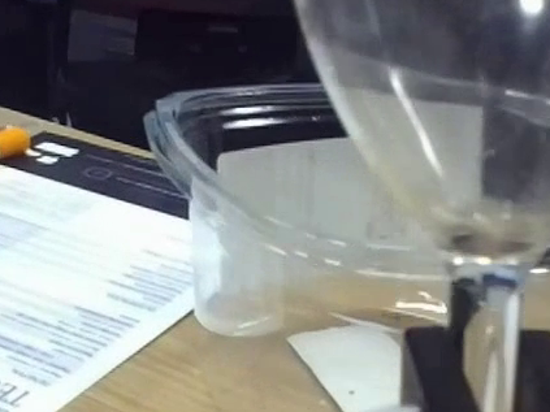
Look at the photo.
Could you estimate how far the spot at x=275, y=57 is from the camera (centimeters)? 172.9cm.
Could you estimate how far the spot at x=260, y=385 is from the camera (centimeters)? 40.8cm.
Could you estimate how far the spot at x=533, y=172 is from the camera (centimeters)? 13.6cm.
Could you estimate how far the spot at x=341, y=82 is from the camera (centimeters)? 14.3cm.
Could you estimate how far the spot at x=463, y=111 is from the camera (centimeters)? 13.4cm.
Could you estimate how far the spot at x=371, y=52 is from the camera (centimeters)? 13.7cm.
